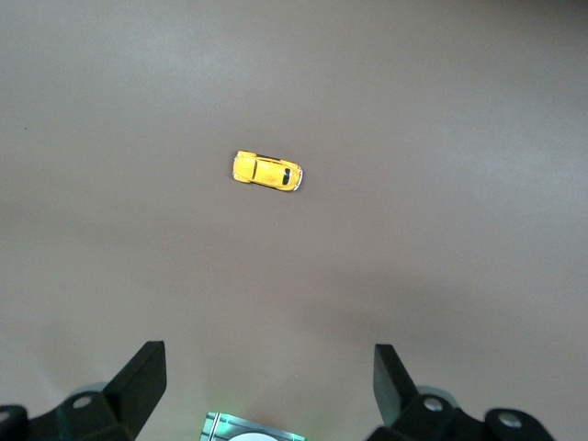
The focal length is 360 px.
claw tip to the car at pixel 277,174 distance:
16 inches
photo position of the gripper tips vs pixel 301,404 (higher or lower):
higher
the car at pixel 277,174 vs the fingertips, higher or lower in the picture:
higher
